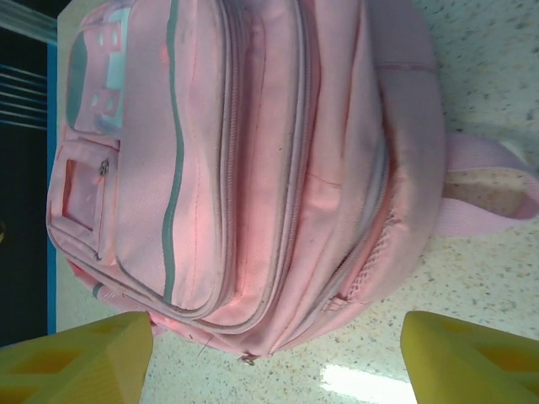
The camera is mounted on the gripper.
Camera-to-pink strap at (488, 185) range, in inches?

7.6

side-to-side offset of the pink strap at (488, 185) from fingertips
Answer in inches. Positive means right.

+5.0

